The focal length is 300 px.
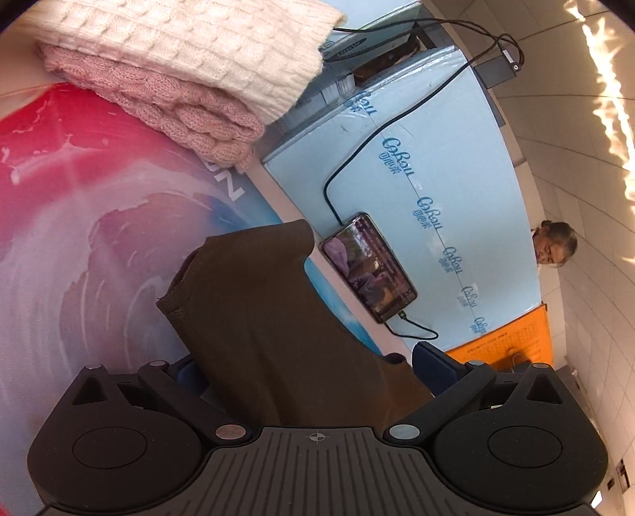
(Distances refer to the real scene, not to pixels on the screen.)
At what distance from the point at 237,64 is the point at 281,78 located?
33mm

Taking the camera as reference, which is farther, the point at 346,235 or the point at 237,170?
the point at 346,235

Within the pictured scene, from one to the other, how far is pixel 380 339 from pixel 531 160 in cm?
417.1

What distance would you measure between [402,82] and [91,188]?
0.301m

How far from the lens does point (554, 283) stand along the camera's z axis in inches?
147.25

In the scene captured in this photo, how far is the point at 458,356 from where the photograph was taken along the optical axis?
1.737 feet

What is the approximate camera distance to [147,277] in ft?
0.457

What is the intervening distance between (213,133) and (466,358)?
22.66 inches

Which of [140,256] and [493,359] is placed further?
[493,359]

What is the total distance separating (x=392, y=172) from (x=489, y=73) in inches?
8.64

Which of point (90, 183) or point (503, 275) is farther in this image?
point (503, 275)

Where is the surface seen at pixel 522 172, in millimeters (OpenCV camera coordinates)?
(2882, -1428, 3286)

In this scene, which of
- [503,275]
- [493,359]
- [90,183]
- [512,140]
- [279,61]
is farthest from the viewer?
[512,140]

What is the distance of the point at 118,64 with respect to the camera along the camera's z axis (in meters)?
0.125

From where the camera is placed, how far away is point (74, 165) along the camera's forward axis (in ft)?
0.375

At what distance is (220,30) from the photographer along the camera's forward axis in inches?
5.21

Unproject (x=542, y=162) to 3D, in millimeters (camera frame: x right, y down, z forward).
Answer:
(2830, -1406, 2749)

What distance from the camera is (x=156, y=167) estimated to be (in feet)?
0.578

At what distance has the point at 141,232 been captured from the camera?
147 millimetres

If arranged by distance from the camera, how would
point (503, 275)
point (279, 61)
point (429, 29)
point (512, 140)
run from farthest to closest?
point (512, 140) > point (503, 275) > point (429, 29) > point (279, 61)

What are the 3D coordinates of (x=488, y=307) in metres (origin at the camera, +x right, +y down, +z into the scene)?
(0.293, 0.059, 0.449)

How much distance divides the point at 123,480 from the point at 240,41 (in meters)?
0.215

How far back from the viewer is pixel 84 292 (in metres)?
0.103
